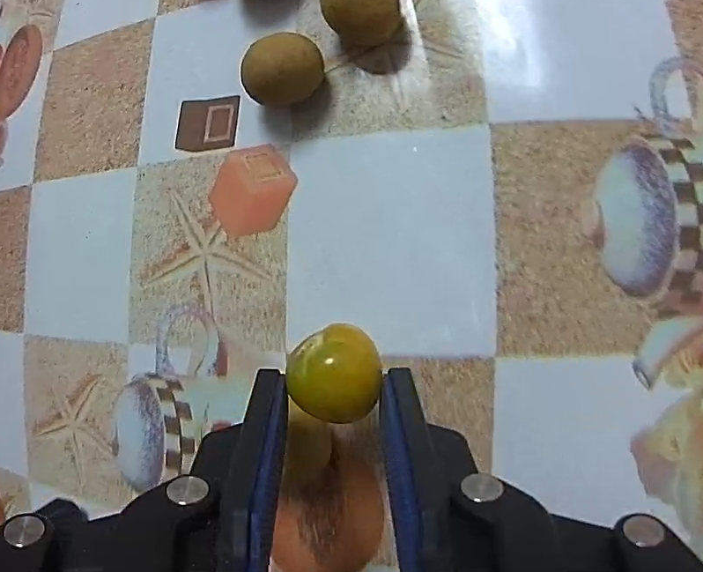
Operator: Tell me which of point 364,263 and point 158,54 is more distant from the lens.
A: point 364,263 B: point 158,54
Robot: B
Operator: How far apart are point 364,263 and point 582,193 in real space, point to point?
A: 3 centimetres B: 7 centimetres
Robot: B
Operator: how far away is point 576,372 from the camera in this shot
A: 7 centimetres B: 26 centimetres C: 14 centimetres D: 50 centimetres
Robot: C
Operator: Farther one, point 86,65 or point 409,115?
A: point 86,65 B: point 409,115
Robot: A
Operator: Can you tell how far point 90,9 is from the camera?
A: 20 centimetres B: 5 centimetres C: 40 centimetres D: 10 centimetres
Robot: A
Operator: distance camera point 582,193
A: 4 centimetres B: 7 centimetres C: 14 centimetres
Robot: C
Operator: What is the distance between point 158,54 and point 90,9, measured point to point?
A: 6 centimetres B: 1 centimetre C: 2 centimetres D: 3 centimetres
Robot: A
